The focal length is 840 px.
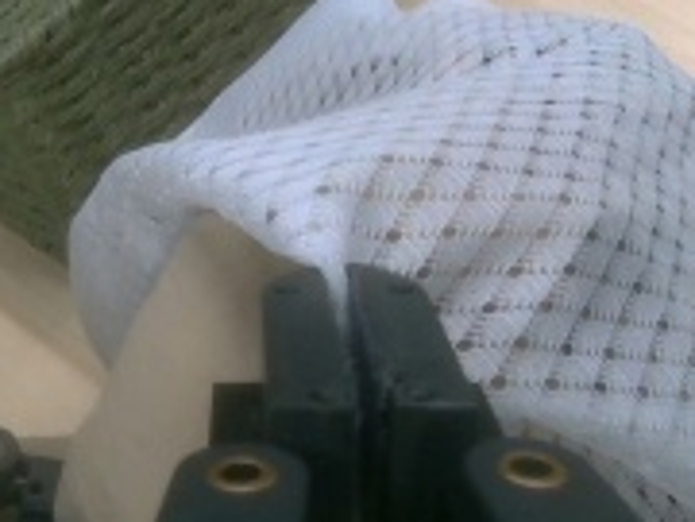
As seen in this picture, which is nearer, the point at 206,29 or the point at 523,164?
the point at 523,164

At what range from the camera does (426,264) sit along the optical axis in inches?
4.89

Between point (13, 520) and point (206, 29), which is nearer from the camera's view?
point (13, 520)

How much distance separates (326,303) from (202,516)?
0.04 meters

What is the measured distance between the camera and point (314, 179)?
128 mm

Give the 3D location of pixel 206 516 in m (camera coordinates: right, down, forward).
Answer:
(-0.011, 0.020, 0.064)

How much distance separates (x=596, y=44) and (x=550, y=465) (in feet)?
0.39

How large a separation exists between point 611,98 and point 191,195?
0.08m

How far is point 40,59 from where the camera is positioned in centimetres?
28.5

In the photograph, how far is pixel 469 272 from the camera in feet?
0.41

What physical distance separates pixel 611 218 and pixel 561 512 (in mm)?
79

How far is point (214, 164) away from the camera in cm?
13.9

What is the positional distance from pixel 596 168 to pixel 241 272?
60 millimetres

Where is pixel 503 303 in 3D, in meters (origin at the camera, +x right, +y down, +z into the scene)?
(0.022, 0.006, 0.124)

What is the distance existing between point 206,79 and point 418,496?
0.31m

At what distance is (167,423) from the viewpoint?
138 millimetres

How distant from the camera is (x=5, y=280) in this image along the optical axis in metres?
0.37

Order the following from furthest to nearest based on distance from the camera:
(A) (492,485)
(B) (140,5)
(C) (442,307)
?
(B) (140,5) → (C) (442,307) → (A) (492,485)

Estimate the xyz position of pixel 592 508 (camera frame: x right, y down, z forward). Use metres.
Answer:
(0.019, 0.019, 0.067)

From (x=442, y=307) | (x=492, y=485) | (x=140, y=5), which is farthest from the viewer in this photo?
(x=140, y=5)

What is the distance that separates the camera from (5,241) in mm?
384

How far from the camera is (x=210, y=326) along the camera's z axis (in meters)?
0.13

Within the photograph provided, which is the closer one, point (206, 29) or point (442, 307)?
point (442, 307)
